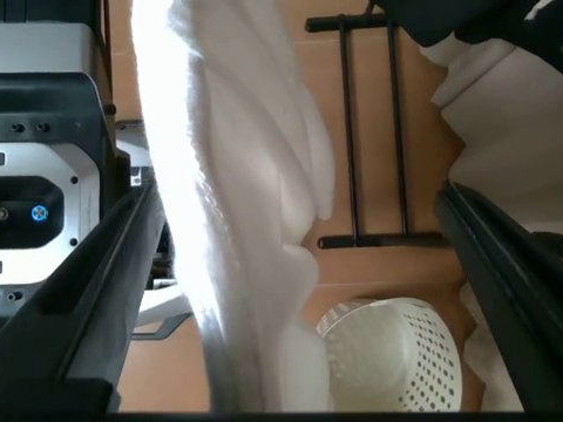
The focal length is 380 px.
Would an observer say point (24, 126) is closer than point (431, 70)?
Yes

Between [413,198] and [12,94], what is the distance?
107.6 cm

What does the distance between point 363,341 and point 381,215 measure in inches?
15.30

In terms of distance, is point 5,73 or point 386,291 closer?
point 5,73

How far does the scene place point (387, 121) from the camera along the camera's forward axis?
3.955ft

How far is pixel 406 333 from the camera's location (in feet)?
3.706

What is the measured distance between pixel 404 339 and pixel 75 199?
103.0 cm

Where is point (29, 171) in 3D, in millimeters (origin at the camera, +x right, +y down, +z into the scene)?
(-243, -38, 355)

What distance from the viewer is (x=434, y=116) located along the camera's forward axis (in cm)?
120.0

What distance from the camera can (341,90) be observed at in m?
1.210

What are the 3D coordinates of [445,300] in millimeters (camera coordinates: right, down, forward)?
(504, 276, 1168)

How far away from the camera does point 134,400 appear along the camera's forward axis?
1.165m

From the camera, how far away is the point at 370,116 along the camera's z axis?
3.959 ft

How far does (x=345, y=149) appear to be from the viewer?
120.1 centimetres

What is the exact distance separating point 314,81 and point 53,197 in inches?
39.19

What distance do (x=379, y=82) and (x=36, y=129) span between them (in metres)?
1.062

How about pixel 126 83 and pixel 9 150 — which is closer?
pixel 9 150

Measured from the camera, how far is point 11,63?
350 mm

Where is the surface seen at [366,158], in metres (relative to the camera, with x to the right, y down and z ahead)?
(0.269, -0.165, 1.201)

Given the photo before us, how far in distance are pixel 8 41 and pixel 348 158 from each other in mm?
973

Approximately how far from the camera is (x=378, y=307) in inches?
44.37
